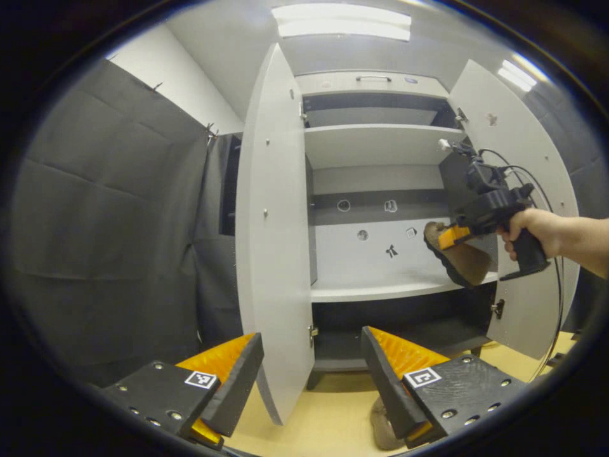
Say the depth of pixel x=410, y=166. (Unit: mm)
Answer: Roughly 655 mm
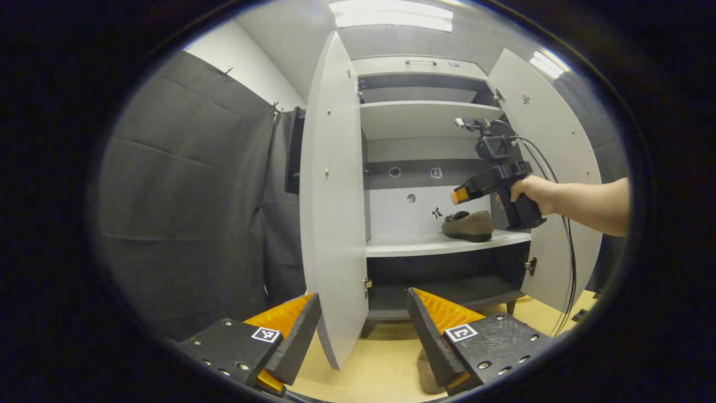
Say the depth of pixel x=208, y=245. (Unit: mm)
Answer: Roughly 625 mm
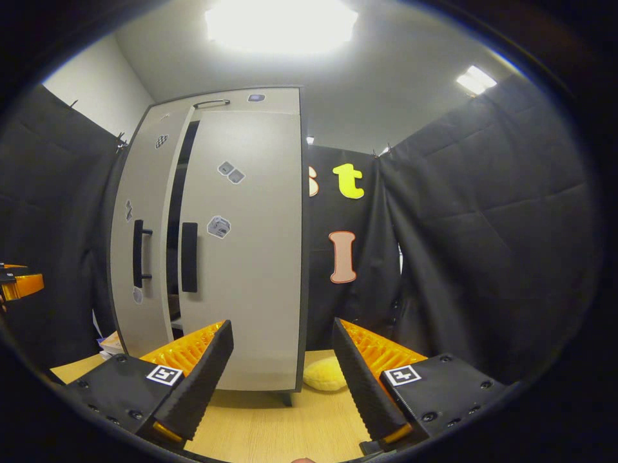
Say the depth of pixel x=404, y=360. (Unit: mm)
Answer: Roughly 81 mm
